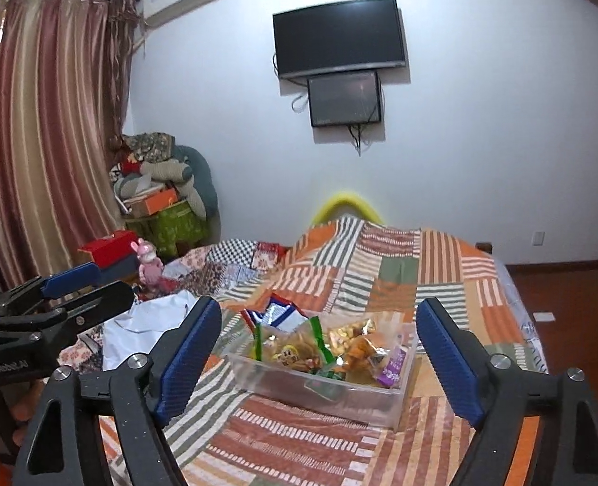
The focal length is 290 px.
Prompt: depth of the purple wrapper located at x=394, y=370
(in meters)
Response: Approximately 0.34m.

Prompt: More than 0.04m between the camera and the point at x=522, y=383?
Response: Yes.

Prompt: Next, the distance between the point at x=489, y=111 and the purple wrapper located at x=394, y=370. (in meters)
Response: Approximately 1.57m.

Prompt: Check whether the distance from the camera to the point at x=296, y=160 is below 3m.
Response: Yes.

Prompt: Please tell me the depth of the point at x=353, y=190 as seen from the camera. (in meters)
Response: Approximately 1.69m.

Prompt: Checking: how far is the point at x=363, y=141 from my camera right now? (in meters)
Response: Approximately 1.55m.

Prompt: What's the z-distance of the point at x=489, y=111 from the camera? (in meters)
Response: Approximately 1.24m.

